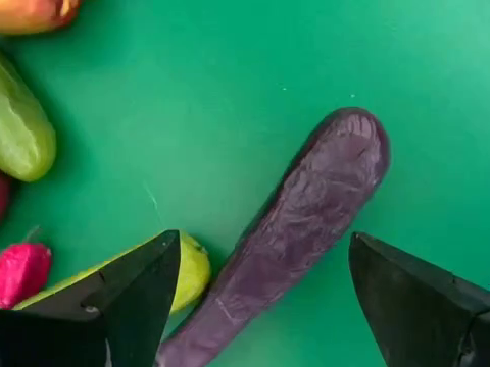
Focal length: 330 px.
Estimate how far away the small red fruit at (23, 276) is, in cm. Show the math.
Actual size: about 3.1 cm
Edges: (5, 249), (36, 294)
Apparent size = sqrt((36 - 5)^2 + (294 - 249)^2) = 55 px
Distance from the camera = focal length * actual size / apparent size = 330 * 3.1 / 55 = 18.6 cm
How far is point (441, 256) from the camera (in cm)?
16.5
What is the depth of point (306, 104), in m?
0.190
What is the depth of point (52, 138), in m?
0.195
